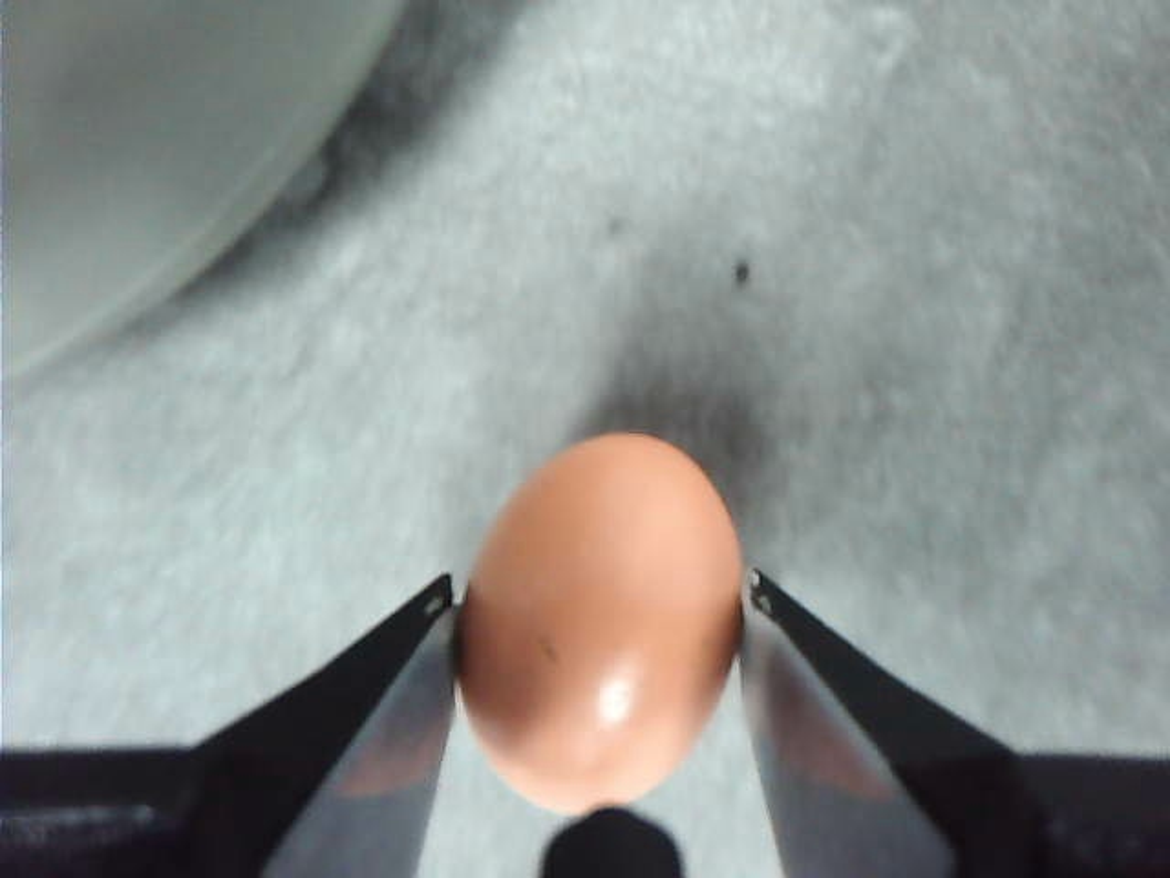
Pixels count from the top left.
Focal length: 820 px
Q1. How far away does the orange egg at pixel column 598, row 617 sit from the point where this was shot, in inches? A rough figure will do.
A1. 4

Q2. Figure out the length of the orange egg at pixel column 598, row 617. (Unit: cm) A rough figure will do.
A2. 5

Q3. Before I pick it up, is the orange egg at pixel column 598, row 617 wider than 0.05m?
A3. No

